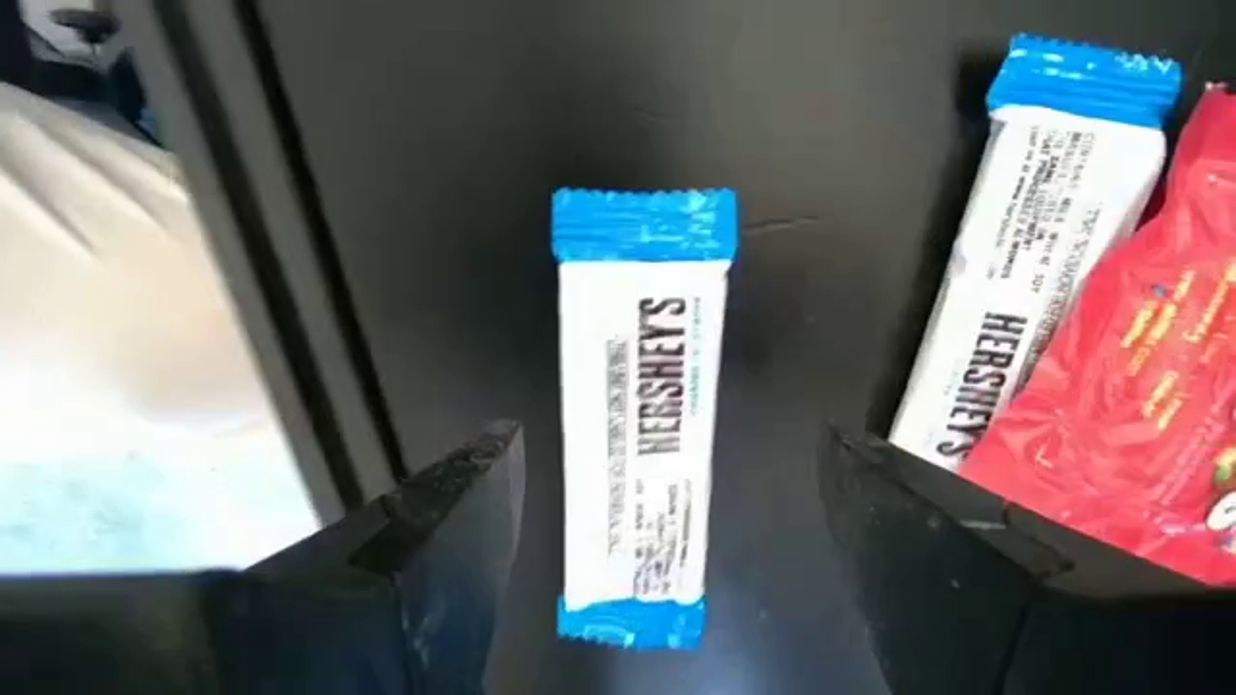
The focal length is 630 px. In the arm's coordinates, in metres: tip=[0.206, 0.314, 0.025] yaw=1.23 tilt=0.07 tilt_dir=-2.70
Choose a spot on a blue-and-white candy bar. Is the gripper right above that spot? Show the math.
Blue-and-white candy bar: pixel (642, 410)
Where the gripper would land: (673, 436)
Gap right in the picture ≈ -0.006 m
Gap up in the picture ≈ 0.005 m
Picture right, in the arm's axes = (cos(yaw), sin(yaw)) = (cos(1.23), sin(1.23)) = (0.334, 0.942)
Picture up, in the arm's axes = (-sin(yaw), cos(yaw)) = (-0.942, 0.334)
Move = gap right · picture right + gap up · picture up = -0.006 · (0.334, 0.942) + 0.005 · (-0.942, 0.334) = (-0.007, -0.004) m
New position = tip + move = (0.206, 0.314) + (-0.007, -0.004) = (0.199, 0.310) m
Distance to move = √((-0.007)² + (-0.004)²) = 0.008 m
Lined up (within 0.02 m)? 0.008 < 0.02, so yes
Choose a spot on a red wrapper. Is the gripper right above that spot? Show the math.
Red wrapper: pixel (1140, 387)
Where the gripper would land: (673, 436)
Gap right in the picture ≈ 0.088 m
Gap up in the picture ≈ 0.007 m
Picture right, in the arm's axes = (cos(yaw), sin(yaw)) = (cos(1.23), sin(1.23)) = (0.334, 0.942)
Picture up, in the arm's axes = (-sin(yaw), cos(yaw)) = (-0.942, 0.334)
Move = gap right · picture right + gap up · picture up = 0.088 · (0.334, 0.942) + 0.007 · (-0.942, 0.334) = (0.023, 0.085) m
New position = tip + move = (0.206, 0.314) + (0.023, 0.085) = (0.229, 0.399) m
Distance to move = √(0.023² + 0.085²) = 0.088 m
Lined up (within 0.02 m)? 0.088 ≥ 0.02, so no
